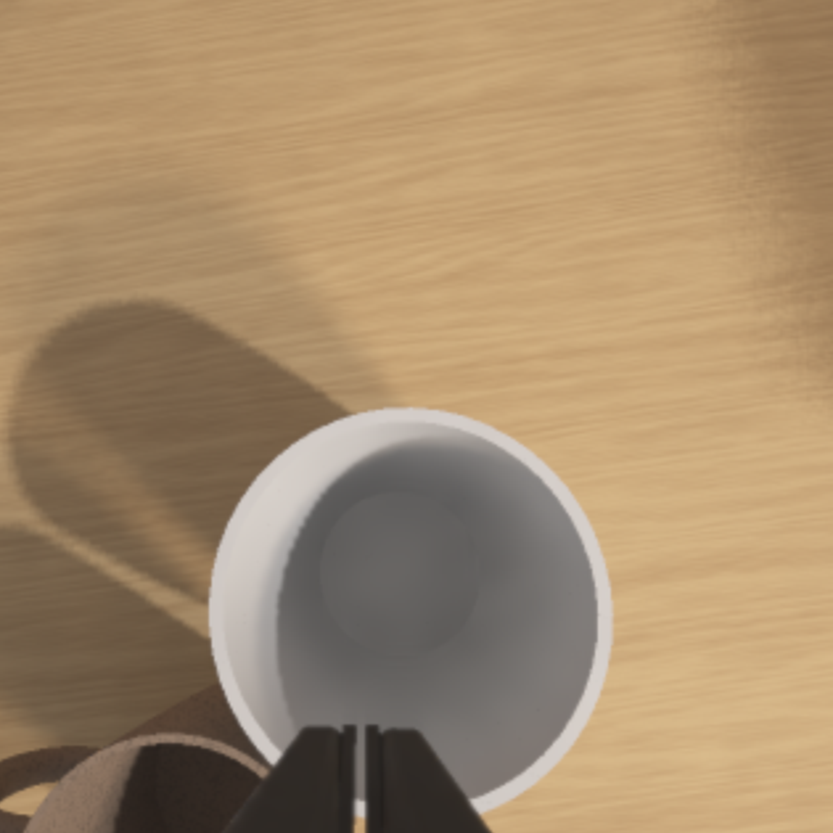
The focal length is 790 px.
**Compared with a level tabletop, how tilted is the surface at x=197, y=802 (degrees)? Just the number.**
0

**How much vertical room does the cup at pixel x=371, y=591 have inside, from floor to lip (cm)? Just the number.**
10

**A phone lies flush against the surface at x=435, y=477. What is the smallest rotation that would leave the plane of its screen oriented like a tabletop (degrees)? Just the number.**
76

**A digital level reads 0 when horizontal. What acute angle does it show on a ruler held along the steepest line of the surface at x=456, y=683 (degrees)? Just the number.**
78

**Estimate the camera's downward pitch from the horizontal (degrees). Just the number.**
83

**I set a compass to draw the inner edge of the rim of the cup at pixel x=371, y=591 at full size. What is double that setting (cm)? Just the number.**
8

